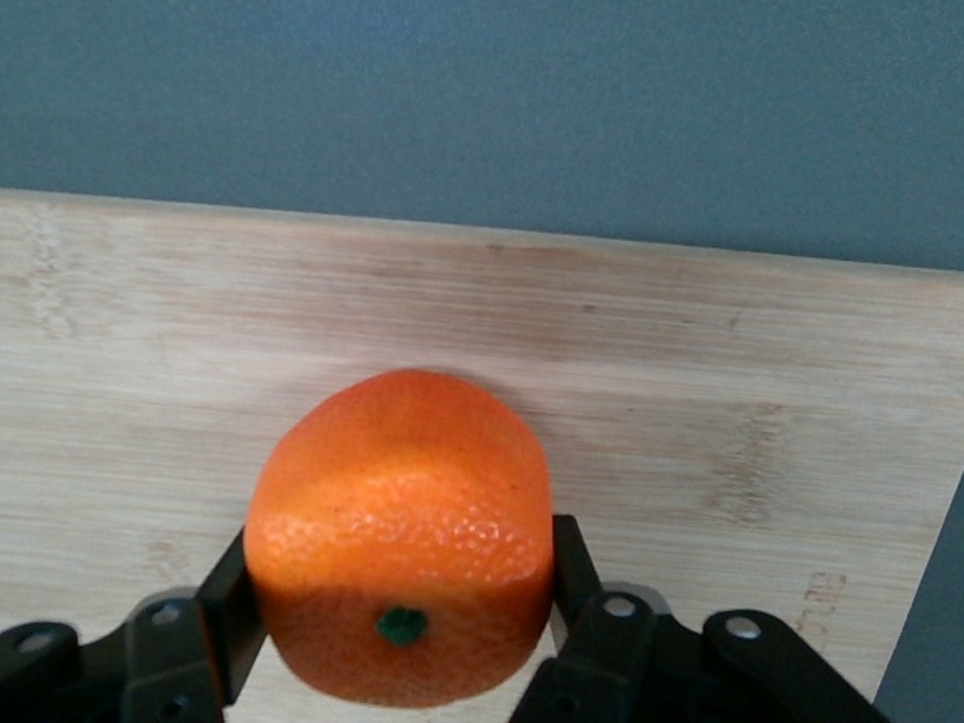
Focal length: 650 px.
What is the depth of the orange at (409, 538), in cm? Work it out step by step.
Real size ~ 6.2 cm
Endpoints: (245, 538), (551, 538)
Apparent size = 551 - 245 = 306 px
Depth = focal length * real size / apparent size = 650 * 6.2 / 306 = 13.2 cm
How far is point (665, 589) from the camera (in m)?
0.184
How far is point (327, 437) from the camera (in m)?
0.135
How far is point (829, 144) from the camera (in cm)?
15.6
